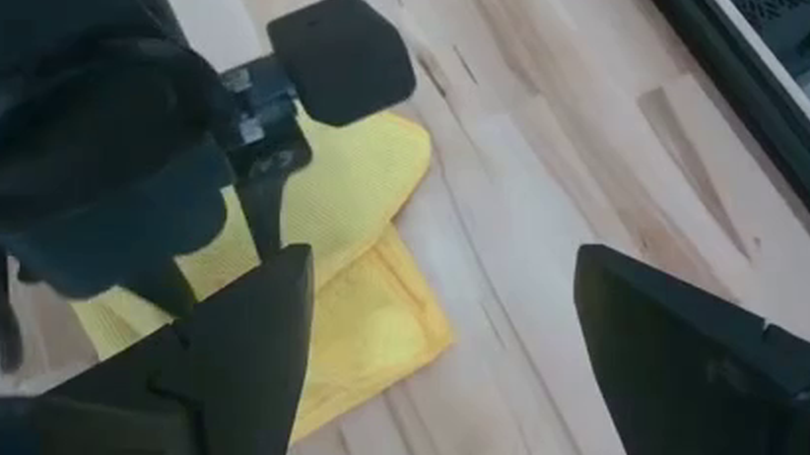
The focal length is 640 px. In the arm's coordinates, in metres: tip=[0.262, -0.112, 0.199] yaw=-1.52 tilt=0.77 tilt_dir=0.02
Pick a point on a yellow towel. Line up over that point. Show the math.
Yellow towel: pixel (379, 322)
Where the gripper would land: (393, 373)
Gap right in the image ≈ -0.007 m
Gap up in the image ≈ 0.024 m
Image right, in the arm's axes = (cos(yaw), sin(yaw)) = (cos(-1.52), sin(-1.52)) = (0.051, -0.999)
Image up, in the arm's axes = (-sin(yaw), cos(yaw)) = (0.999, 0.051)
Move = gap right × image right + gap up × image up = -0.007 × (0.051, -0.999) + 0.024 × (0.999, 0.051) = (0.024, 0.008) m
New position = tip + move = (0.262, -0.112) + (0.024, 0.008) = (0.286, -0.104) m
Distance to move = √(0.024² + 0.008²) = 0.025 m
Lined up already (within 0.02 m)? 0.025 ≥ 0.02, so no
